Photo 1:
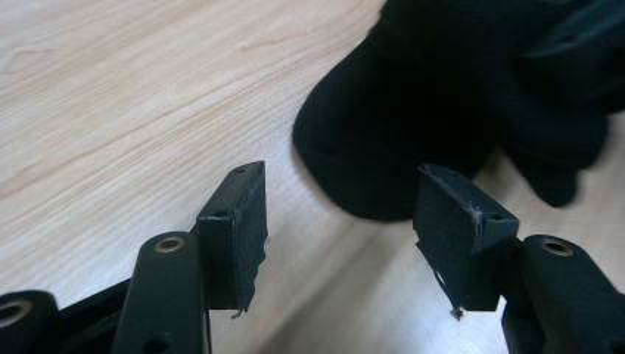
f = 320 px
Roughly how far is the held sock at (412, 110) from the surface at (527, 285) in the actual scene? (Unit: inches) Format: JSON {"result_in": 3.5}
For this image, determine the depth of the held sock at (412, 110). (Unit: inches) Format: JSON {"result_in": 5.4}
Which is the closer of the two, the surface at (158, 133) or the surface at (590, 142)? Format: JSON {"result": "surface at (590, 142)"}
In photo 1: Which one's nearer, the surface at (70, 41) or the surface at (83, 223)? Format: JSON {"result": "surface at (83, 223)"}
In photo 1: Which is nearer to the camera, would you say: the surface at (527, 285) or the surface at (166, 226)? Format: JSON {"result": "surface at (527, 285)"}
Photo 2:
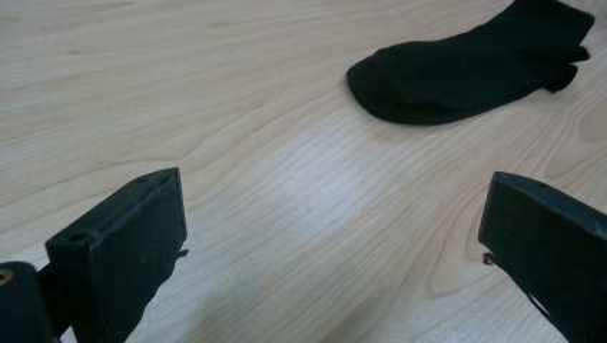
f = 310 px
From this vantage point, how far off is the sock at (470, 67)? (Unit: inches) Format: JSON {"result_in": 8.8}
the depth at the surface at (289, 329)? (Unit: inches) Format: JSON {"result_in": 4.4}
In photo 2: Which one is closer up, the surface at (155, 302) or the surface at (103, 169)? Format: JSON {"result": "surface at (155, 302)"}
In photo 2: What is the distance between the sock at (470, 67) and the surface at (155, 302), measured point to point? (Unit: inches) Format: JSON {"result_in": 9.5}
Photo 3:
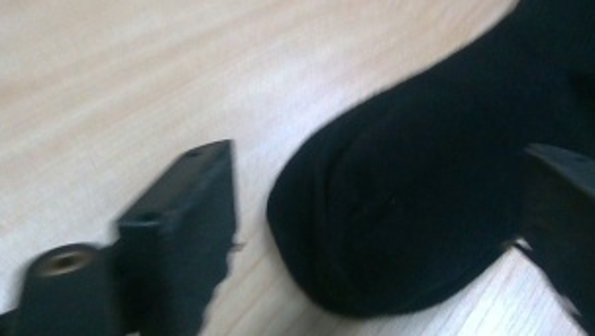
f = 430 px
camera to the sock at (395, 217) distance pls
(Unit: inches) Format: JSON {"result_in": 5.8}
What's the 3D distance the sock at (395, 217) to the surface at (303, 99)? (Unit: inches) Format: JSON {"result_in": 2.5}
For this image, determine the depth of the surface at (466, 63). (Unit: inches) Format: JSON {"result_in": 7.4}
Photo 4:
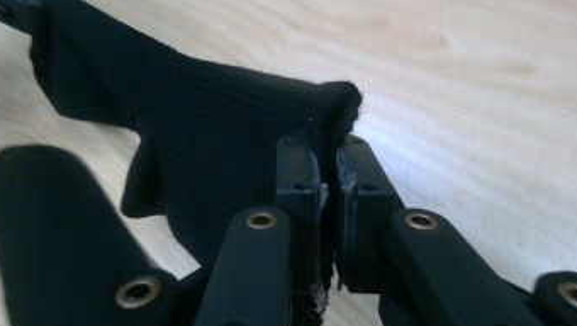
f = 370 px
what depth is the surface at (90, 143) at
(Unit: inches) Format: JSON {"result_in": 10.2}
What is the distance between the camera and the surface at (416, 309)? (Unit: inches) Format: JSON {"result_in": 2.5}
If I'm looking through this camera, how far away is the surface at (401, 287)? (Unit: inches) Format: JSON {"result_in": 2.7}
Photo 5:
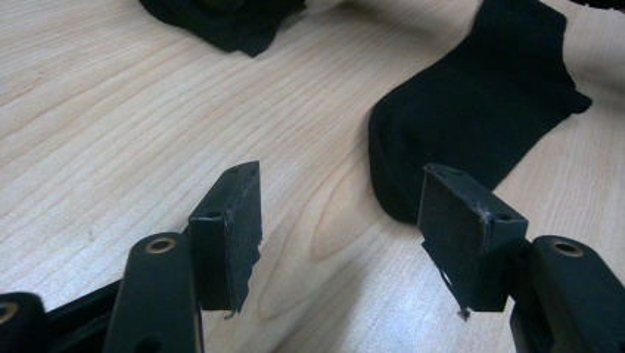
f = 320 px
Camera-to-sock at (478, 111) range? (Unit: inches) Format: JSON {"result_in": 7.3}
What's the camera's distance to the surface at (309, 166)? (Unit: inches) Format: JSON {"result_in": 5.6}
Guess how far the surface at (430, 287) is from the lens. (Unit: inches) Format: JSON {"result_in": 4.8}
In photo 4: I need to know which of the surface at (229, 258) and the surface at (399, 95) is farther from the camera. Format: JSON {"result": "surface at (399, 95)"}
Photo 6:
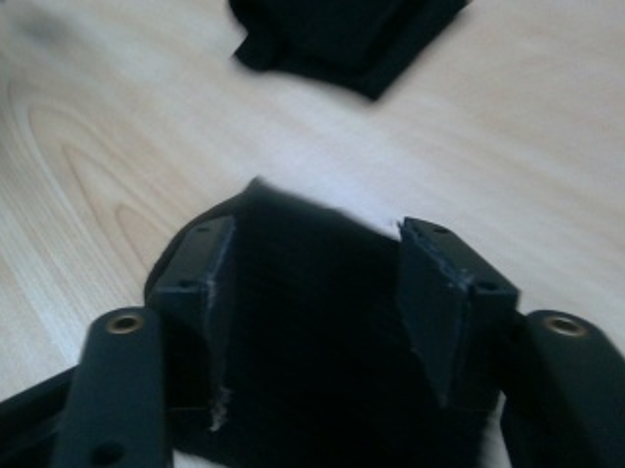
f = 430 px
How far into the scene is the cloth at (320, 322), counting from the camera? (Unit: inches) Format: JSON {"result_in": 4.1}
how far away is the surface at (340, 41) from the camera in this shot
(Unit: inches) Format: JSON {"result_in": 7.3}
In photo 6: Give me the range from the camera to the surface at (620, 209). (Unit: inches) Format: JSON {"result_in": 6.4}
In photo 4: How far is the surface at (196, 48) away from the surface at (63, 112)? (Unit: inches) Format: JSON {"result_in": 4.2}
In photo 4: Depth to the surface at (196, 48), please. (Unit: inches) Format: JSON {"result_in": 11.0}
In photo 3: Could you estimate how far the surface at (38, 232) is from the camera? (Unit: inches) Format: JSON {"result_in": 5.6}
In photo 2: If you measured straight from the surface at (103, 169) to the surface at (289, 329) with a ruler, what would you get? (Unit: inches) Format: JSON {"result_in": 4.3}
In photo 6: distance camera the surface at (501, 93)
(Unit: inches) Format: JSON {"result_in": 7.7}
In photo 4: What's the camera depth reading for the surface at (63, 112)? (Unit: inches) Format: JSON {"result_in": 10.2}
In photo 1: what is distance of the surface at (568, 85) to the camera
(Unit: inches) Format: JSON {"result_in": 3.2}
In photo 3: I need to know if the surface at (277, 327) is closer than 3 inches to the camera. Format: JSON {"result": false}
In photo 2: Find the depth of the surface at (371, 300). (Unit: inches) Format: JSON {"result_in": 4.8}
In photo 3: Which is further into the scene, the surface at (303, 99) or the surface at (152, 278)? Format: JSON {"result": "surface at (303, 99)"}
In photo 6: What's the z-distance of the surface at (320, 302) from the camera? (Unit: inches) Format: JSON {"result_in": 4.2}
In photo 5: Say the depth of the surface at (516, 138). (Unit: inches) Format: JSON {"result_in": 7.2}
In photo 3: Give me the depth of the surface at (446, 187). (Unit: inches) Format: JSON {"result_in": 6.0}
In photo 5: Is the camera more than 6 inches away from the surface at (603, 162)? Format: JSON {"result": true}
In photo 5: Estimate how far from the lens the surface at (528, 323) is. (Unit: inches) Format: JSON {"result_in": 2.5}
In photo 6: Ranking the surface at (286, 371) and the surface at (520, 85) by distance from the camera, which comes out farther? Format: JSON {"result": "surface at (520, 85)"}
